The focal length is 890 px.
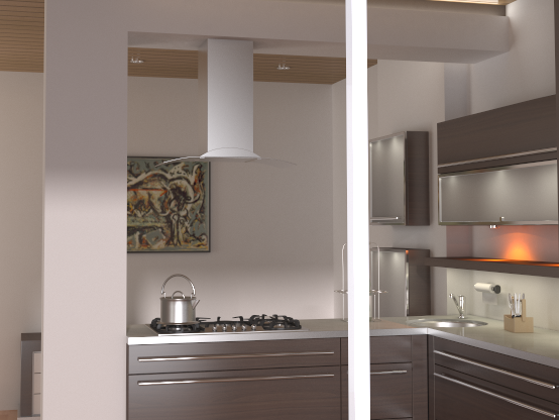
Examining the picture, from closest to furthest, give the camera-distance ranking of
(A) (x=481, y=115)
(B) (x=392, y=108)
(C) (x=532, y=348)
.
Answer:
(C) (x=532, y=348)
(A) (x=481, y=115)
(B) (x=392, y=108)

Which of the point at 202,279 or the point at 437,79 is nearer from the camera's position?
the point at 437,79

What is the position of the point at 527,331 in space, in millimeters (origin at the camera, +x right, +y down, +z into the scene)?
(1252, 614, 4590)

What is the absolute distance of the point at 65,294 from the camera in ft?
14.3

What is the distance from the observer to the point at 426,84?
575 cm

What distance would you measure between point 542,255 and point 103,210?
2298 millimetres

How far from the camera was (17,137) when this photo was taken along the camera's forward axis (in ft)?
23.4

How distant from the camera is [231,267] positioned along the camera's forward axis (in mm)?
7611

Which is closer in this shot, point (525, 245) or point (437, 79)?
point (525, 245)

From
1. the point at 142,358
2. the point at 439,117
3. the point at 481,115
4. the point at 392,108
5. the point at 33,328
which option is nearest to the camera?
the point at 142,358

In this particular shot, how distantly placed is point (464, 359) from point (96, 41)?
2.38 metres

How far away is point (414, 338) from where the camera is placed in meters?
4.79

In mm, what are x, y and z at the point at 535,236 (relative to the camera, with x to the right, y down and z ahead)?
(1365, 141, 4832)

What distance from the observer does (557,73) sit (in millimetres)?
3590

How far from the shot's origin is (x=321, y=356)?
15.2 ft

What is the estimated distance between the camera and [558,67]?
3584mm

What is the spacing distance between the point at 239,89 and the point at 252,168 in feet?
9.81

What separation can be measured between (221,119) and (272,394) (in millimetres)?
1435

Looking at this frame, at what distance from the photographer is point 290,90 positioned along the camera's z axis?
25.6 ft

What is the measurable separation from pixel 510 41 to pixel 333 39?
105 centimetres

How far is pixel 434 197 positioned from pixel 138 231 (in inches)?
109

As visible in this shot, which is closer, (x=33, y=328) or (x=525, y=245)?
(x=525, y=245)

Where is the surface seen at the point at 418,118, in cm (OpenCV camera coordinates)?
(91, -60, 587)
